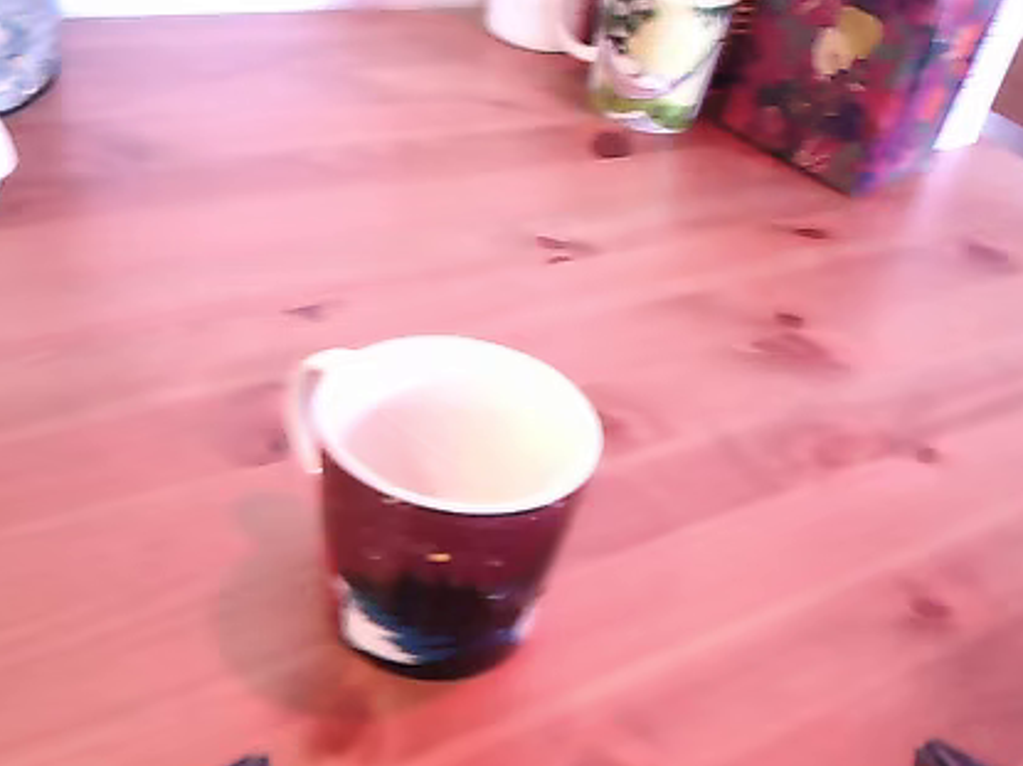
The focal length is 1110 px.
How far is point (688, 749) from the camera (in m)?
0.349
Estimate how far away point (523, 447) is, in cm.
35.1
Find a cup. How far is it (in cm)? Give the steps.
Position in the image: (449, 447)
Edges: (443, 338), (443, 676)
Apparent size = 676 − 338 = 338 px
Actual size ≈ 10.6 cm
Depth = focal length × actual size / apparent size = 1110 × 10.6 / 338 = 34.8 cm
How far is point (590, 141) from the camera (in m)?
0.686
